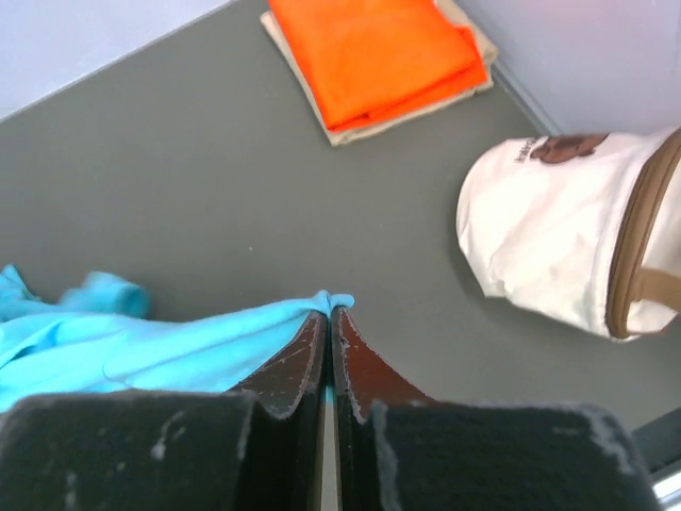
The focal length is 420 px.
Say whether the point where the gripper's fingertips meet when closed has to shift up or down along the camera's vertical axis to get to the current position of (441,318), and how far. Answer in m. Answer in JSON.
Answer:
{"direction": "down", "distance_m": 0.039}

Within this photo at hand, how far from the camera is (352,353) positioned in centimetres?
9.9

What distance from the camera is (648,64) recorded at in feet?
1.137

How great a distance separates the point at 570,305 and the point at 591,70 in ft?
0.829

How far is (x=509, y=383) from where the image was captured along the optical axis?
388 mm

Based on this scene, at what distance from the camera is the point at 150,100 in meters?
0.571

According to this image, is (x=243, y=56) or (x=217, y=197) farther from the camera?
(x=243, y=56)

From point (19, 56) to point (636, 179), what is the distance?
71.3cm

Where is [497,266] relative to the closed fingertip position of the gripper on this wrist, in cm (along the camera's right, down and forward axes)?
(13.6, -1.4, 20.2)

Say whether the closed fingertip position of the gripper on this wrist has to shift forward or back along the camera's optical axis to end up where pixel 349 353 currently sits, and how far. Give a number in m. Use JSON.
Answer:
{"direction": "back", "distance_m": 0.050}

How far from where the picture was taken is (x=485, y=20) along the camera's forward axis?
52.6cm

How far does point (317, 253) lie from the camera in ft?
1.508

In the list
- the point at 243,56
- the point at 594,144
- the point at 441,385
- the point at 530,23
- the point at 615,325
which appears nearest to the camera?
the point at 615,325

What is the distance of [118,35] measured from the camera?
1.900 ft

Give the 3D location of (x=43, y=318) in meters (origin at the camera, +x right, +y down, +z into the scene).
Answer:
(-0.238, 0.048, 0.329)

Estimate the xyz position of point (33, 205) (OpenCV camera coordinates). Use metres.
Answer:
(-0.407, -0.070, 0.547)

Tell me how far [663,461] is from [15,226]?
0.760 metres

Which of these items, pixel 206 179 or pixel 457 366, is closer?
pixel 457 366

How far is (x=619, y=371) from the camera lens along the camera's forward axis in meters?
0.376

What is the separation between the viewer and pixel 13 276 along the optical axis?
20.12 inches

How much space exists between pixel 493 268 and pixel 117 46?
1.953 ft

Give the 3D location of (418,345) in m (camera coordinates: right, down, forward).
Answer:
(0.077, 0.085, 0.412)

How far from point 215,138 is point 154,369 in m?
0.404

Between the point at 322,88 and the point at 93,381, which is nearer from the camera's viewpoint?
the point at 93,381

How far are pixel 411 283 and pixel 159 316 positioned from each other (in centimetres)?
28.2

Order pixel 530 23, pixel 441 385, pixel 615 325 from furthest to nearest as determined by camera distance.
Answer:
pixel 530 23
pixel 441 385
pixel 615 325

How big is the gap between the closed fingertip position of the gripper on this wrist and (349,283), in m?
0.294
